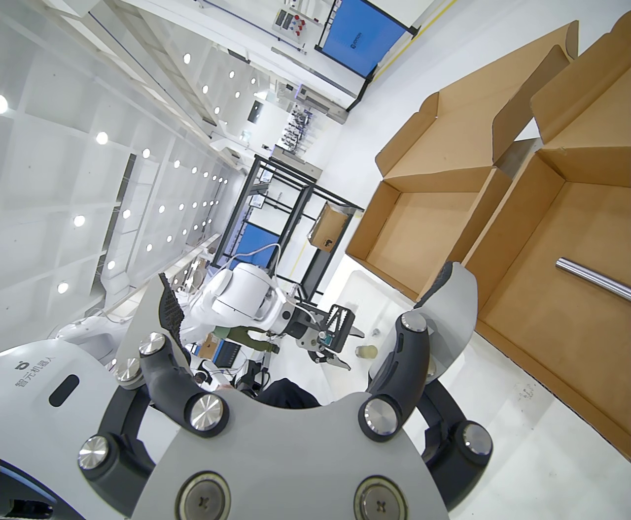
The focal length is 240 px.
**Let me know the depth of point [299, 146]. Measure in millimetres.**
From where the picture was taken, point [299, 146] is about 5178 millimetres away.

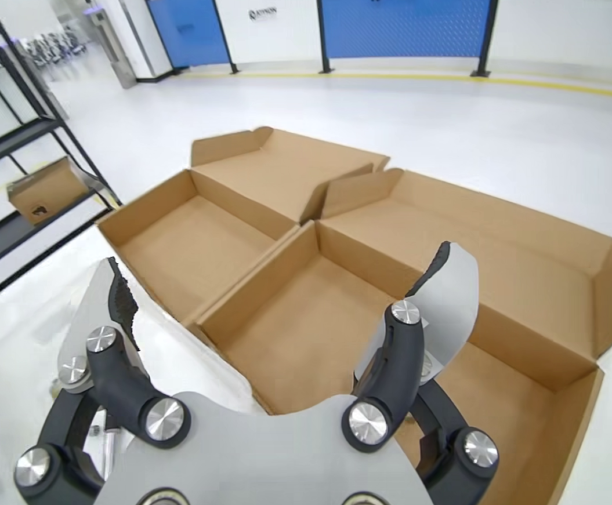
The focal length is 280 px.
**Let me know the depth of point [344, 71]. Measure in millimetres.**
From where the picture was taken, point [344, 71] is about 2943 millimetres away.

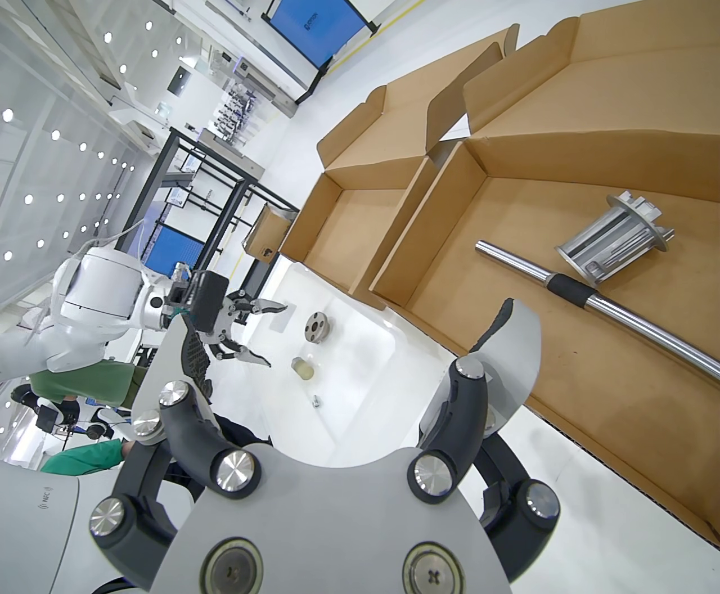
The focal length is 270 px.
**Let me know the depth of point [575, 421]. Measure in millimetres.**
From where the picture was taken, point [575, 421] is about 190 millimetres away.

